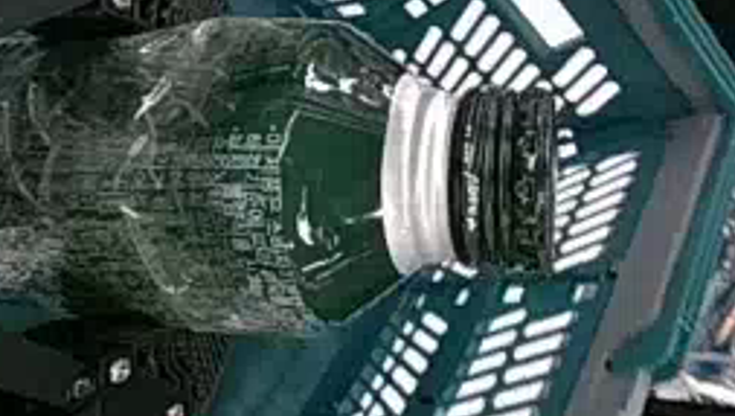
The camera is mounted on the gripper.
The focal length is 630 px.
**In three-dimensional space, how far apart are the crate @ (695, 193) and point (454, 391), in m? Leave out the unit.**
0.165

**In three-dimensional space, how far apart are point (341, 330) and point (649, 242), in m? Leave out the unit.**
0.227

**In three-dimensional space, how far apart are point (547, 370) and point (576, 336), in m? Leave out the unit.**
0.022

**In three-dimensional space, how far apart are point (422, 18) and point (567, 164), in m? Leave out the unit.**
0.137

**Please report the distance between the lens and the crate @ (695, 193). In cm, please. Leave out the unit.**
30.2

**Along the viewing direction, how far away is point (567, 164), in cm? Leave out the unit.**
41.1

